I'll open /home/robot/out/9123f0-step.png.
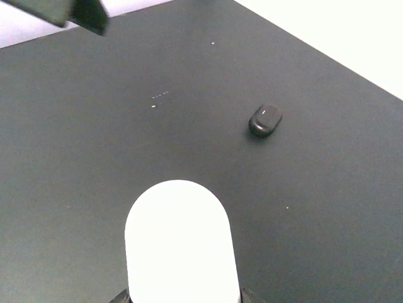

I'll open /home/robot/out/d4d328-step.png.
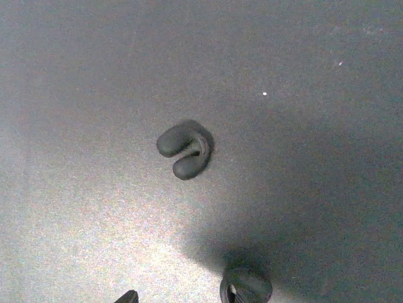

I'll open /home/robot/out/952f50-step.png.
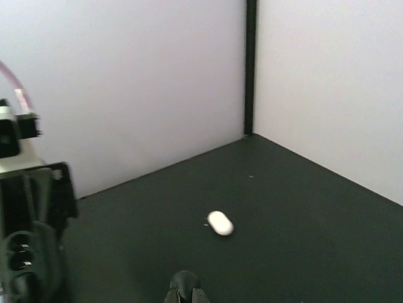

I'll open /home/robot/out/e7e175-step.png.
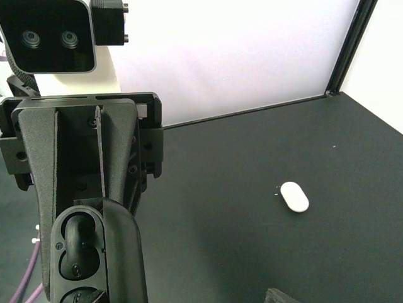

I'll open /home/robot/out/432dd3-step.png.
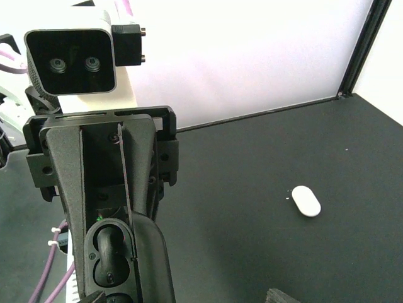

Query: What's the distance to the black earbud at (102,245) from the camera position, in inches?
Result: 4.8
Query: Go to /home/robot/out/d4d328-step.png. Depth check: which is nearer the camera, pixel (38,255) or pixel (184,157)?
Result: pixel (184,157)
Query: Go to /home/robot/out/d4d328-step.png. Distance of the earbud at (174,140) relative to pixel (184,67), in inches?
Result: 1.6
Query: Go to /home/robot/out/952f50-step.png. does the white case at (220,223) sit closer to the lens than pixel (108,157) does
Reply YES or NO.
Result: YES
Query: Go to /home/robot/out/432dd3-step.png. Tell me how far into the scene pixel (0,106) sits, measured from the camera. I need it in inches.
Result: 16.7
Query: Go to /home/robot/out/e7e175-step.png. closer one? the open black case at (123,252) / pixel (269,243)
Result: open black case at (123,252)
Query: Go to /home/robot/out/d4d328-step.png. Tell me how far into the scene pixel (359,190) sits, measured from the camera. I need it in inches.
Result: 4.8
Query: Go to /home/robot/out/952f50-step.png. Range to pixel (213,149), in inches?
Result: 37.1
